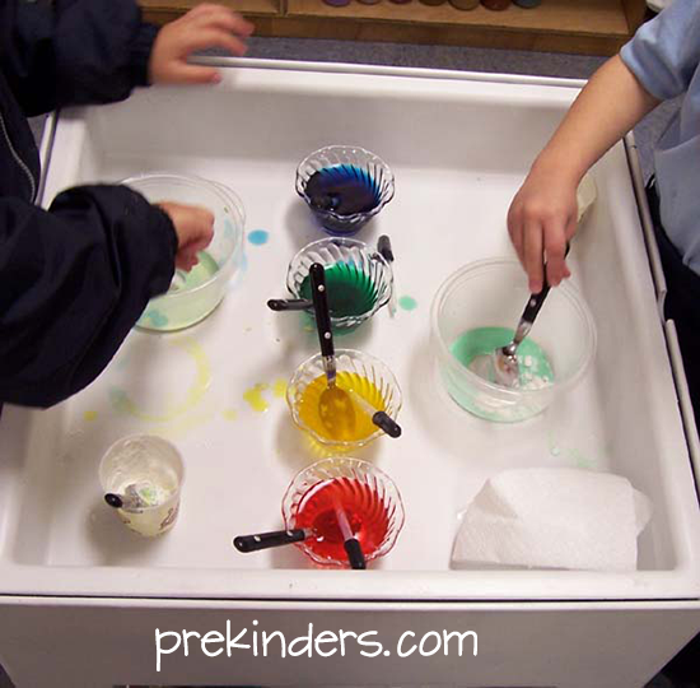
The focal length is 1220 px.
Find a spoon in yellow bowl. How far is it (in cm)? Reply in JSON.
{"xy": [332, 394], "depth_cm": 111.7}
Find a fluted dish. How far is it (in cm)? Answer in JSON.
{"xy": [363, 496], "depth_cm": 108.5}
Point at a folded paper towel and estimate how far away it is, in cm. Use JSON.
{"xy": [554, 521], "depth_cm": 102.6}
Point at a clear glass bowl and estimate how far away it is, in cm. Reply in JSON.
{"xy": [504, 311], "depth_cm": 119.4}
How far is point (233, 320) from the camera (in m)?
1.168
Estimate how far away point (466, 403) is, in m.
1.132
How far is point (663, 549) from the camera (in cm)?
101.7
